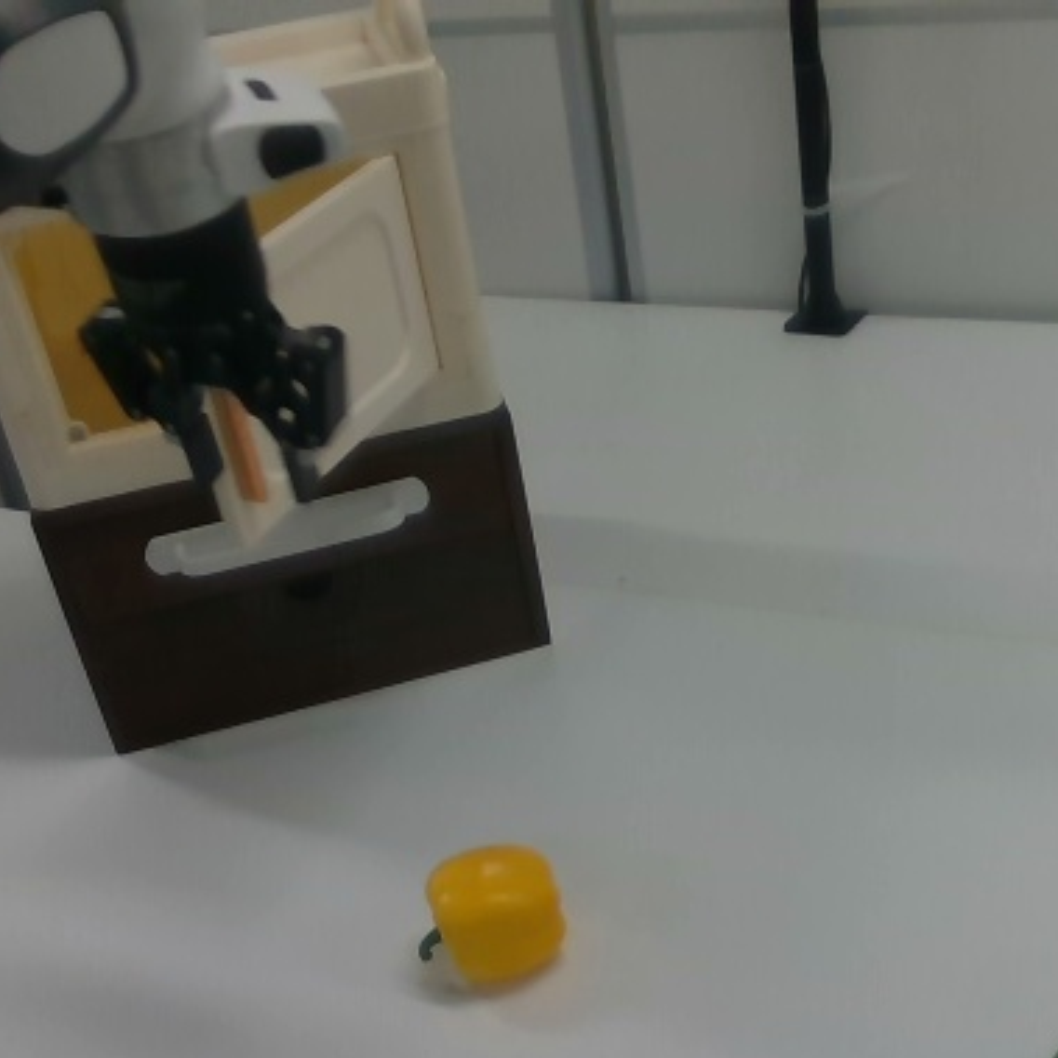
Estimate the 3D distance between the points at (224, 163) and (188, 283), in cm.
6.2
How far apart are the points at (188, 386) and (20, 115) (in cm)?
24.1
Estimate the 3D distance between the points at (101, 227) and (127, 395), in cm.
13.7
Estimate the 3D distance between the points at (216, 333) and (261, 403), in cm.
4.1
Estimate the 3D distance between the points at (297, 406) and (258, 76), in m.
0.166
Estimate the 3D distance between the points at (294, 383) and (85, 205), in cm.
14.9
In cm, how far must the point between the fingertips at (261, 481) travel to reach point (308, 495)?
3.5
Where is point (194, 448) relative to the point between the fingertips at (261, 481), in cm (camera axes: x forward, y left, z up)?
-1.6, 3.3, 1.6
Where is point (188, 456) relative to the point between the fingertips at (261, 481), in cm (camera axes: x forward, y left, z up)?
-1.3, 3.7, 1.2
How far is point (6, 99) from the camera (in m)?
0.649
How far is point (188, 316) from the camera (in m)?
0.810
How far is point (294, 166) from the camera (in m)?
0.791
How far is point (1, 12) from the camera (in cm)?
64.0
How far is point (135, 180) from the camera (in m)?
0.751
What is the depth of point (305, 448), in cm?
88.9
